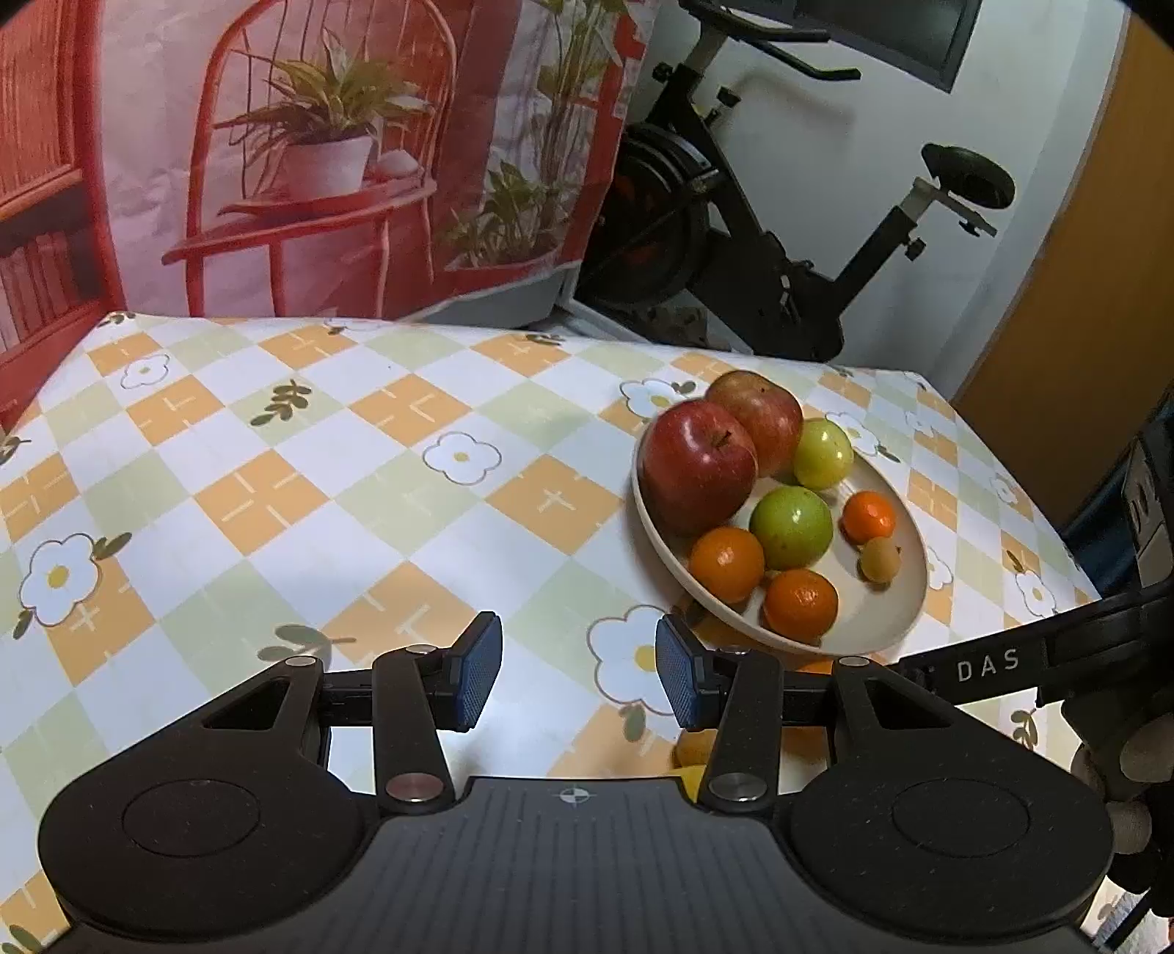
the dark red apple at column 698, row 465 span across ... 6.2 cm
